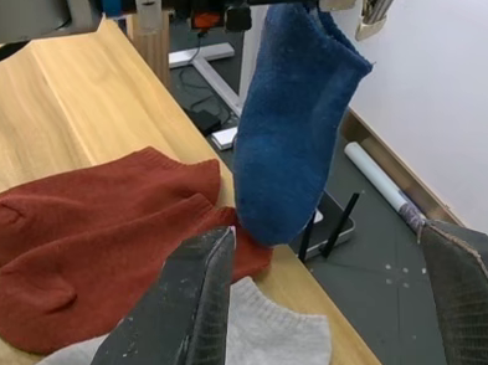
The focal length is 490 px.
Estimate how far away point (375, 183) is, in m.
1.326
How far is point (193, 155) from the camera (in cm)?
46.1
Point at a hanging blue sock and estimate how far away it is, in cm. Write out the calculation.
Position in the image: (294, 127)
Opposite edges: (242, 113), (337, 137)
Apparent span = sqrt((337 - 242)**2 + (137 - 113)**2) = 98 px
Physical span ~ 6.8 cm
Distance = focal length * physical span / apparent span = 490 * 6.8 / 98 = 34.0 cm
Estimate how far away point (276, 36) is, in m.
0.289
